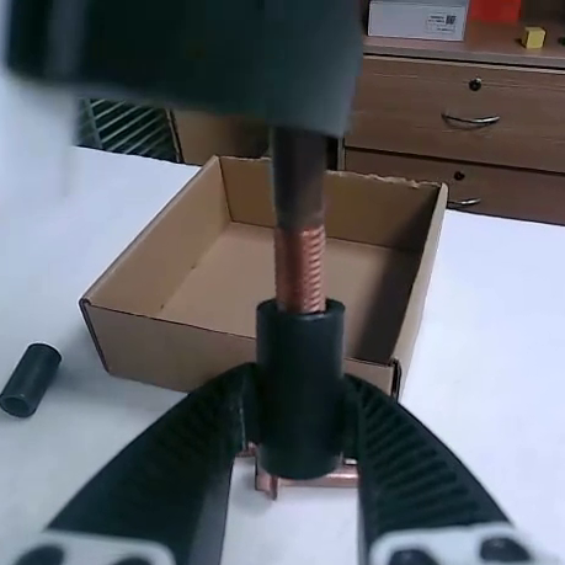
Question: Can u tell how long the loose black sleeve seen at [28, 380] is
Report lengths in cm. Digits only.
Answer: 3.8

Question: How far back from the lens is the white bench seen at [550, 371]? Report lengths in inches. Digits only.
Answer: 11.8

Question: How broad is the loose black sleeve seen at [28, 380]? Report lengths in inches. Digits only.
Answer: 0.7

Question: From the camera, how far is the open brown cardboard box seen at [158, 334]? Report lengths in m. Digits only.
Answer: 0.261

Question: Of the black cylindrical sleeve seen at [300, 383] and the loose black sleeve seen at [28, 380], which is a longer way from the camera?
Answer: loose black sleeve

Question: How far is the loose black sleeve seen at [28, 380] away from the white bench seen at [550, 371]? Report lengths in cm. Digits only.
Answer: 26.9

